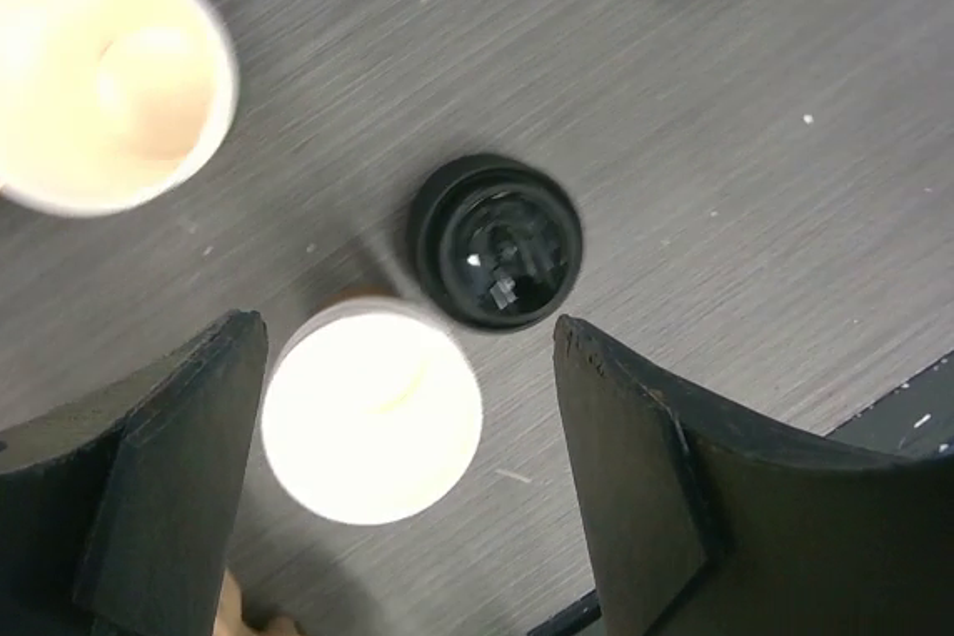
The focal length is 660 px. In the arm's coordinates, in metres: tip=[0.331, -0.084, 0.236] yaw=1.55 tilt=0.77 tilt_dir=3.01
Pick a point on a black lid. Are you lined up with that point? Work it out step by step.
Black lid: at (496, 232)
Going straight down, the gripper lands at: (368, 230)
Offset right in the picture ≈ 0.061 m
Offset up in the picture ≈ 0.004 m
Picture right, in the arm's axes = (cos(yaw), sin(yaw)) = (cos(1.55), sin(1.55)) = (0.021, 1.000)
Picture up, in the arm's axes = (-sin(yaw), cos(yaw)) = (-1.000, 0.021)
Move = offset right × picture right + offset up × picture up = 0.061 × (0.021, 1.000) + 0.004 × (-1.000, 0.021) = (-0.003, 0.061) m
New position = tip + move = (0.331, -0.084) + (-0.003, 0.061) = (0.328, -0.023) m
Length of the move = √((-0.003)² + 0.061²) = 0.061 m
Lined up (within 0.02 m)? 0.061 ≥ 0.02, so no
